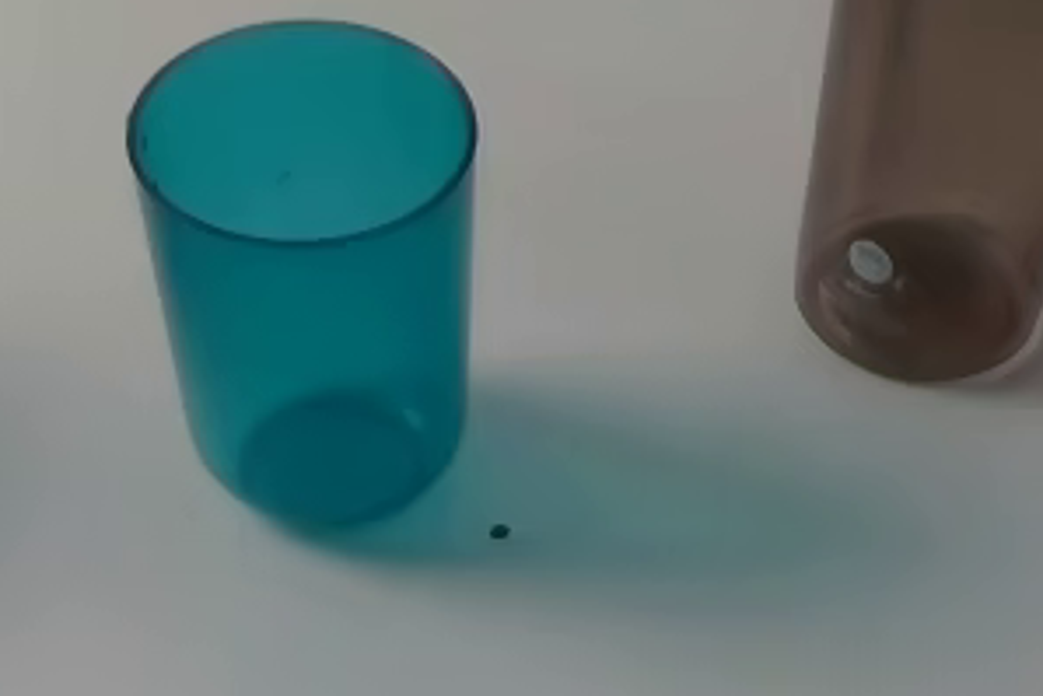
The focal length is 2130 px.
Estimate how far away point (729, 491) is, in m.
0.49
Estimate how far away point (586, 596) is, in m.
0.47
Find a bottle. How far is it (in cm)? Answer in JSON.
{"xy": [988, 40], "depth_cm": 44.6}
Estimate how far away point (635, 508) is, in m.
0.49
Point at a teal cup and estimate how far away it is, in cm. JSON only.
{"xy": [302, 264], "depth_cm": 41.2}
